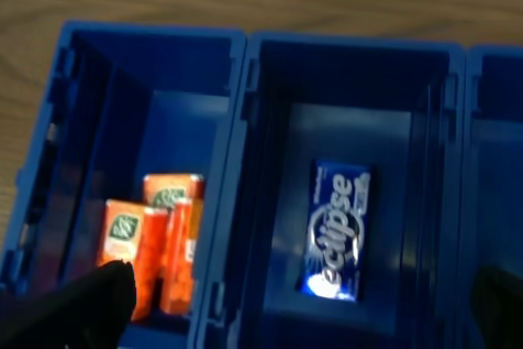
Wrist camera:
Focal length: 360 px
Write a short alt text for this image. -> Small orange and blue packs sorted into blue bins, seen from above.
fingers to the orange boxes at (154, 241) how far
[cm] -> 14.0
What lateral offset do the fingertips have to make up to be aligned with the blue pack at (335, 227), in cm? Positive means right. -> 1.5
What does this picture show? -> Blue plastic bins stand side by side on a wooden surface, with small orange boxes in the left one and a blue Eclipse pack in the middle one.
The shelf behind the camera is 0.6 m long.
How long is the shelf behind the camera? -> 0.6 m
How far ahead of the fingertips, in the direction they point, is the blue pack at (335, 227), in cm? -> 8.9
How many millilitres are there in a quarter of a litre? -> 250 millilitres
